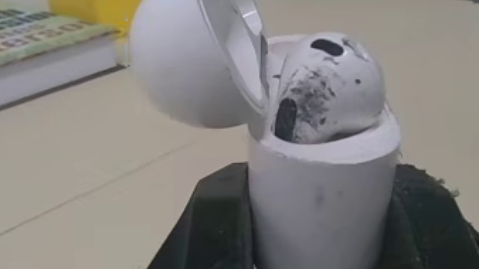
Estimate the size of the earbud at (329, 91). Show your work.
True span ≈ 1.4 cm
Opposite edges: (329, 33), (329, 140)
Span in the image = 140 − 33 = 107 px
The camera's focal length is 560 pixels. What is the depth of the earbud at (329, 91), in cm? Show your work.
Depth = focal length × true span ÷ span in the image = 560 × 1.4 ÷ 107 = 7.3 cm
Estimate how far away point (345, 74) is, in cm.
7.0
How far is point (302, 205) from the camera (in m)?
0.070
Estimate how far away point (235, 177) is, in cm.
8.1
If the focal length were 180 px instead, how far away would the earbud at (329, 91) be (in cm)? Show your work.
Depth = focal length × true span ÷ span in the image = 180 × 1.4 ÷ 107 = 2.4 cm
